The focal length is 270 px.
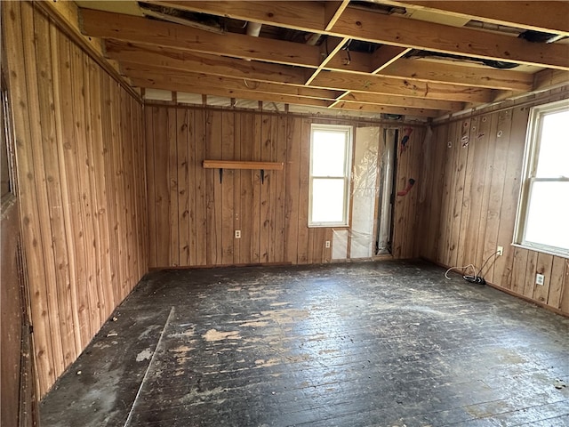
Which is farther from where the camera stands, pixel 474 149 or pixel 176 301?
pixel 474 149

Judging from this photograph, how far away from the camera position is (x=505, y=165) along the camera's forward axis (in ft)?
10.9

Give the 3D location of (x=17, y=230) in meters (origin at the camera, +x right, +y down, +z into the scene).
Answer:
(-1.07, 0.07, 1.07)

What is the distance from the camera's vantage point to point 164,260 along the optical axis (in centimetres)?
383

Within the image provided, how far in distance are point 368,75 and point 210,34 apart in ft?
5.39

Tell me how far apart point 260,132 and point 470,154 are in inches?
119

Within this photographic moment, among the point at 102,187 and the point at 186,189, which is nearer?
the point at 102,187

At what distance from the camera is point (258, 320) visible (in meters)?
2.52

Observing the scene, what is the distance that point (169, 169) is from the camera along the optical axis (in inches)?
146

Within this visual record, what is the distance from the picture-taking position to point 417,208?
466 centimetres

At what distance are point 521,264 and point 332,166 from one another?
8.83ft

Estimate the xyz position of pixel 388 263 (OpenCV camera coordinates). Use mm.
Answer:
(1725, 830, 4418)

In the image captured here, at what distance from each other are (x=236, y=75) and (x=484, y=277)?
157 inches

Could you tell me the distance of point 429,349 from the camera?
2.14m

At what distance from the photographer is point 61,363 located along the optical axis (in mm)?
1742

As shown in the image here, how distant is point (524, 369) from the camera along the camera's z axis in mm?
1914

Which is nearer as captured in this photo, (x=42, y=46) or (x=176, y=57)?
(x=42, y=46)

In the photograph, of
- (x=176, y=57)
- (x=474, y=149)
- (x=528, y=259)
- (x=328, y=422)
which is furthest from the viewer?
(x=474, y=149)

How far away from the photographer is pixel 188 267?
3898 millimetres

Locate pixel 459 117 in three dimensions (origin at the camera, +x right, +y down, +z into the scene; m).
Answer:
(2.60, -1.42, 3.98)

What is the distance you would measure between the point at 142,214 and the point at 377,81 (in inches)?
131

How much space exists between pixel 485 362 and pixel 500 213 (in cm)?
217

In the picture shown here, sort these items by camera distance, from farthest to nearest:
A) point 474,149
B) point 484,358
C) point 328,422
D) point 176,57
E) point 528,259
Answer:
point 474,149
point 528,259
point 176,57
point 484,358
point 328,422
